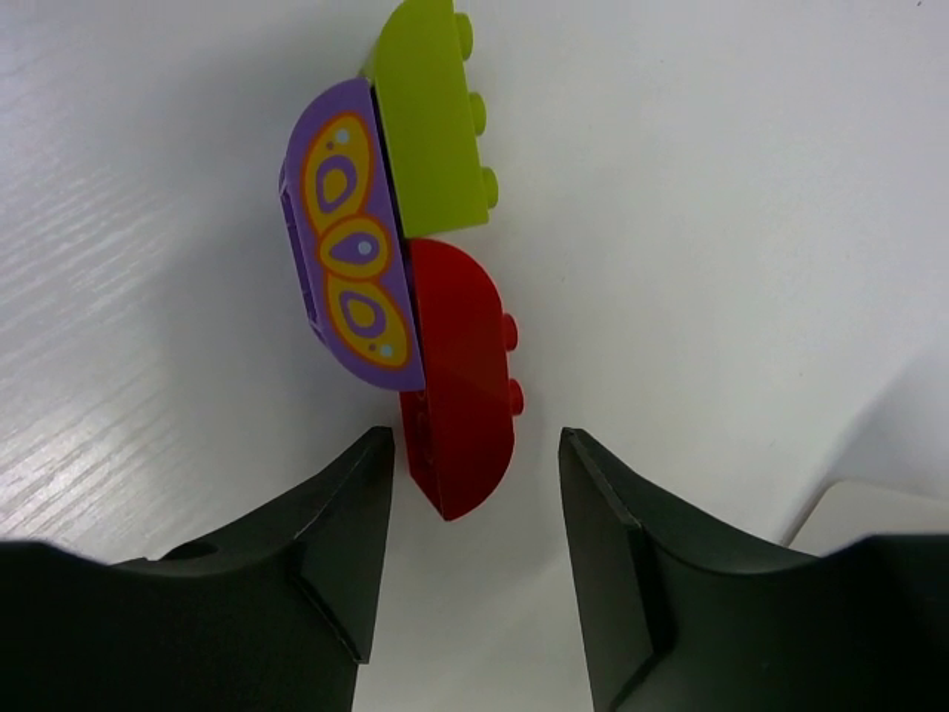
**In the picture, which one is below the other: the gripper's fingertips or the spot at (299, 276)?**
the gripper's fingertips

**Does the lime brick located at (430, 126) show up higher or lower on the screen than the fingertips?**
higher

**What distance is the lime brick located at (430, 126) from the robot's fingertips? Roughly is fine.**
8 cm

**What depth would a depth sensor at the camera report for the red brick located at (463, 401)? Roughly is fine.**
13 cm

